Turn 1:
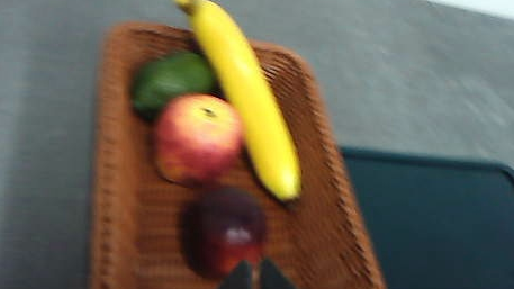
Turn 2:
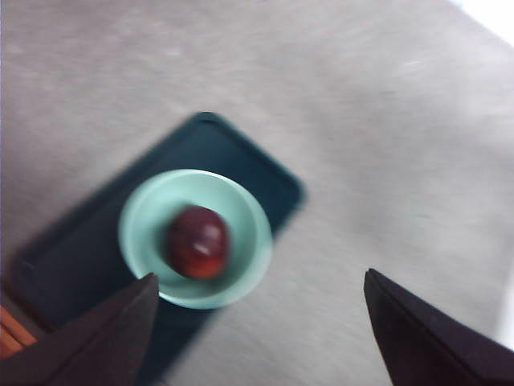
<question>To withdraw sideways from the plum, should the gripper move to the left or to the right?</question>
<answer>right</answer>
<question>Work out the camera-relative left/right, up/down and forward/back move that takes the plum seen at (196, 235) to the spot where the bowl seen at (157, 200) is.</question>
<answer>4.2 cm to the left; 2.9 cm up; 3.0 cm forward</answer>
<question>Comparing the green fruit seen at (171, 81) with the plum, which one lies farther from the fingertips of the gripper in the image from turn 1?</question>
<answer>the green fruit</answer>
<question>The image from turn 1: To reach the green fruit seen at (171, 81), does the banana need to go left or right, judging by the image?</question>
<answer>left</answer>
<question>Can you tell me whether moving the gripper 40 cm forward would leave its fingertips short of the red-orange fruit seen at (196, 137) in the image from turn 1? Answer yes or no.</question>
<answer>no</answer>
